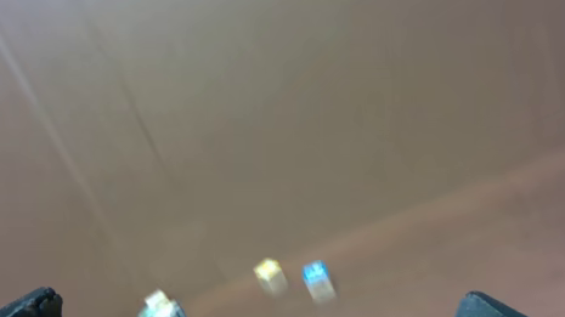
point 198,123 z distance from camera (centimeters)	60
point 316,52 distance to camera (centimeters)	58
d(point 316,52, point 198,123) (centimeters)	20
point 372,164 camera depth (centimeters)	62
sensor-to-point 47,156 distance (centimeters)	62
